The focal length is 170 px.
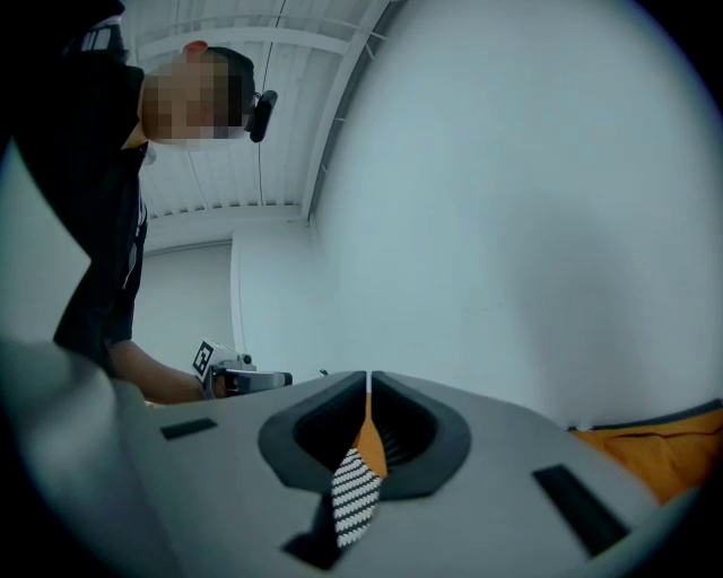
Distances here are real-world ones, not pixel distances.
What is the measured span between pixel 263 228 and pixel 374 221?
173.3cm

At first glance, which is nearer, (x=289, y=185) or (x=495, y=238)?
(x=495, y=238)

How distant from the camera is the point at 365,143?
880 mm

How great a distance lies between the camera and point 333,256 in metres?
1.50

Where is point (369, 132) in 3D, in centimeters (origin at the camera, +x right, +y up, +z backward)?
(1.4, 95.1, -82.3)

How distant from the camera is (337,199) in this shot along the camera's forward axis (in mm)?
1347

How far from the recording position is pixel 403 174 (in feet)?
2.14

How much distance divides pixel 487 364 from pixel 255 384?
57.5cm

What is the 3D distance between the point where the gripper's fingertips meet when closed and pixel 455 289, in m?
0.51

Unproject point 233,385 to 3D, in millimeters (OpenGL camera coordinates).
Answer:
(-208, -150, -202)

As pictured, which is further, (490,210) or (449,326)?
(449,326)

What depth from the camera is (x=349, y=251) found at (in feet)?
3.96

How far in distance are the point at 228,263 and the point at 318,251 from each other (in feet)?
3.70

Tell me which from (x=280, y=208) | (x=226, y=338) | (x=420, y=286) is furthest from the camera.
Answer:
(x=280, y=208)

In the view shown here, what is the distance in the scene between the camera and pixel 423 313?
65.9cm

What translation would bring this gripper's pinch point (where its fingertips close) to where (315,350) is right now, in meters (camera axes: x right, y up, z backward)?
(-0.539, -0.599, -1.588)

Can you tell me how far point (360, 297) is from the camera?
1108 mm

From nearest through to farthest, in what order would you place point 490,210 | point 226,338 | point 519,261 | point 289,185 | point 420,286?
point 519,261 < point 490,210 < point 420,286 < point 226,338 < point 289,185

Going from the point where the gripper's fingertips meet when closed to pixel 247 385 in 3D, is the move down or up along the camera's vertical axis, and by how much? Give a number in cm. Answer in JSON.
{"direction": "down", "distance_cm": 8.8}

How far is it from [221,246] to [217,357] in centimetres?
229.3

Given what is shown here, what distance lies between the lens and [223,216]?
1.61m

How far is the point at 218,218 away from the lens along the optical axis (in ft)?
5.19

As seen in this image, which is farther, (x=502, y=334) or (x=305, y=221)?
(x=305, y=221)

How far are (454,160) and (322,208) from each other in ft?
5.29

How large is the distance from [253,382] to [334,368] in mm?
1541

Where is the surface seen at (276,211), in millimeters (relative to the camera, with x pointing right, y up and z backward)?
(-1185, 1001, -1946)

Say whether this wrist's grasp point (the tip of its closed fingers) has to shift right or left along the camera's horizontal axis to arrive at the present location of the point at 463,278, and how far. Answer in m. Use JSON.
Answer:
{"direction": "right", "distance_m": 0.305}
